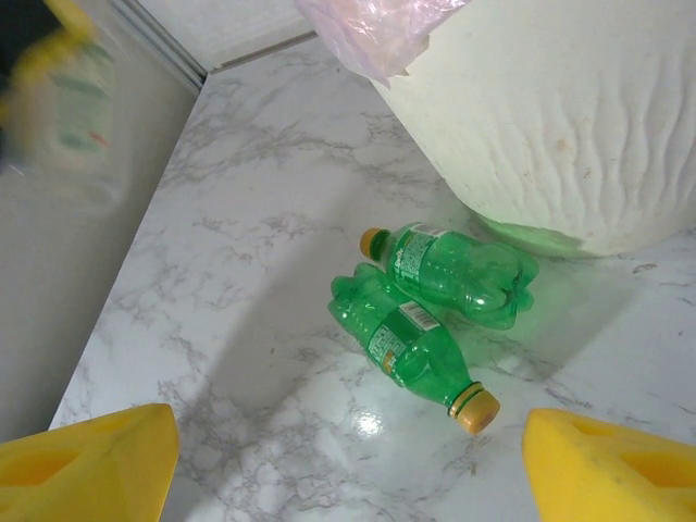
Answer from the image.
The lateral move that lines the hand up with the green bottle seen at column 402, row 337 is 3.7 cm right.
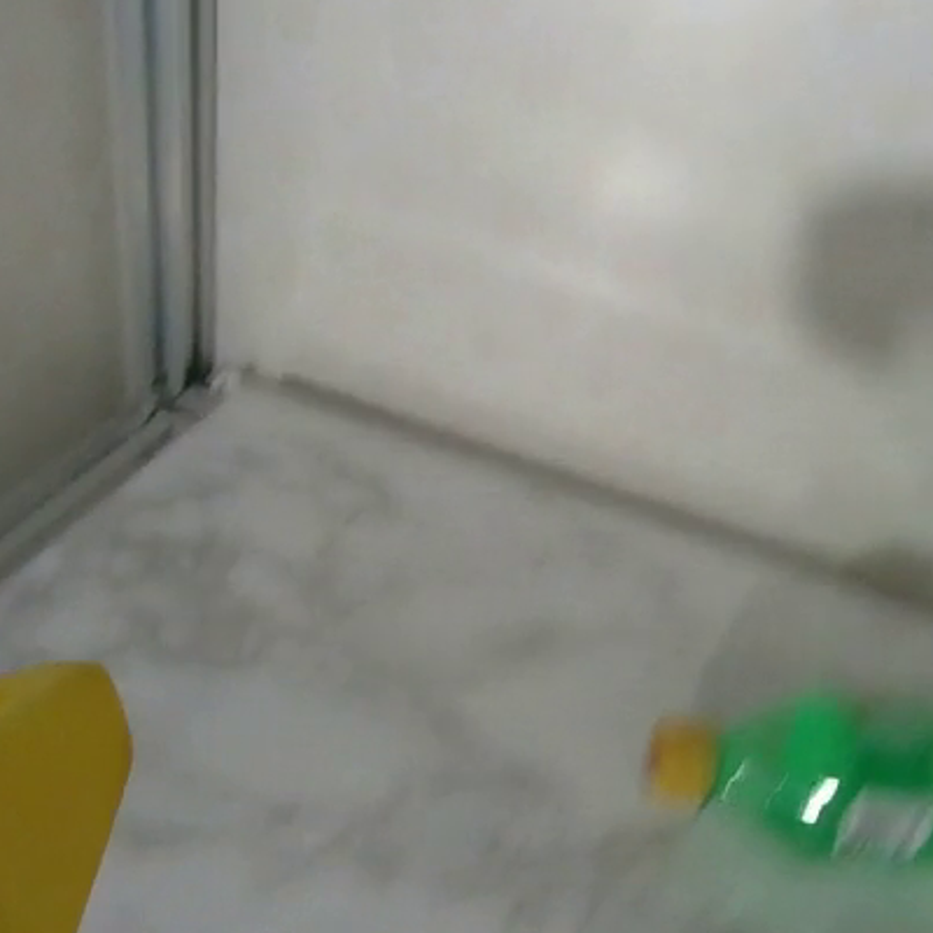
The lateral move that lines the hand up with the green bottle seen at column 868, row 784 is 9.8 cm right.
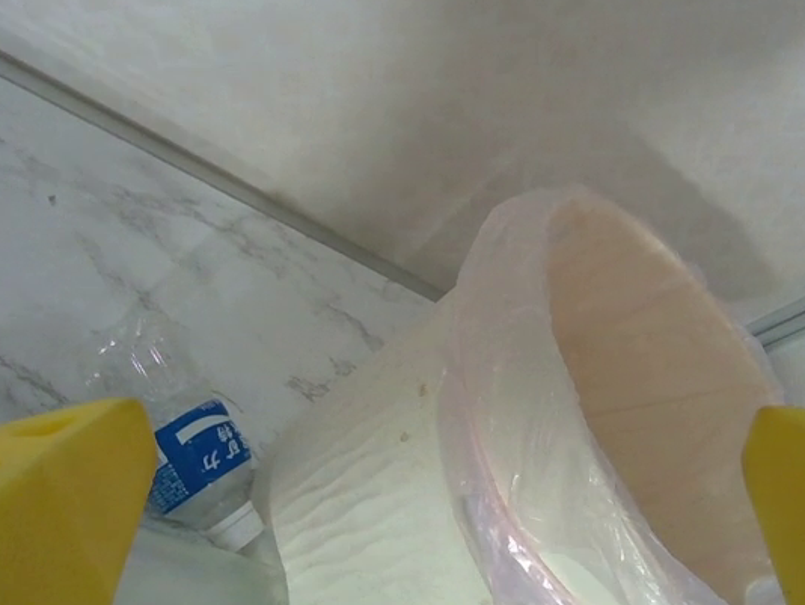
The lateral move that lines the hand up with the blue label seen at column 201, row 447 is 15.2 cm left.
